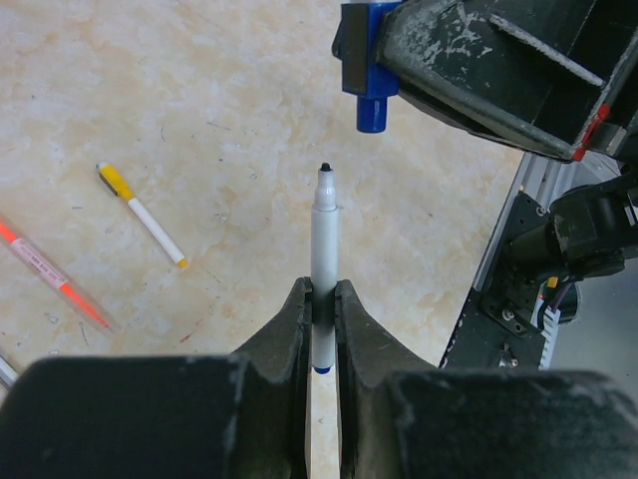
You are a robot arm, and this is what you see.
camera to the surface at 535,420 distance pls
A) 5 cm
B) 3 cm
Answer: B
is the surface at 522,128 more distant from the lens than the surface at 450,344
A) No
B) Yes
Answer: A
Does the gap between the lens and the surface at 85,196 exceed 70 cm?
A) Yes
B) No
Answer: B
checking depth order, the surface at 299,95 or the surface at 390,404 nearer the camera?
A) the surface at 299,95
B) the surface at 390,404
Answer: B
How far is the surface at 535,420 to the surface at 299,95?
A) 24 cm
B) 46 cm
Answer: B
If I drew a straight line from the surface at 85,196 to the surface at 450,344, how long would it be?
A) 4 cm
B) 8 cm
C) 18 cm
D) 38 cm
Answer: D
